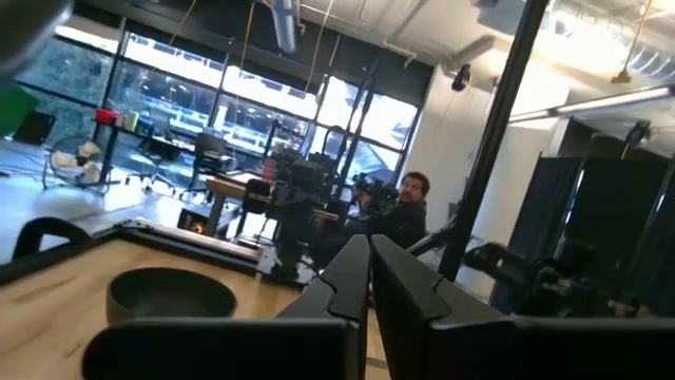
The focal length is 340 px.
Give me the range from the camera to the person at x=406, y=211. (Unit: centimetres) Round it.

238 centimetres

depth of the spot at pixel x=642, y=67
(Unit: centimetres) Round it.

281 centimetres

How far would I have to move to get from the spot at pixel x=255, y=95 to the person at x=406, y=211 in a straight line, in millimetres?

2996 millimetres

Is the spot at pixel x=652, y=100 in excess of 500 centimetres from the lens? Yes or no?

No

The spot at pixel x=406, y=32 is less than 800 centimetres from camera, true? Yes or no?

Yes

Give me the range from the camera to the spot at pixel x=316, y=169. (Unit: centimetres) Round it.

72 centimetres

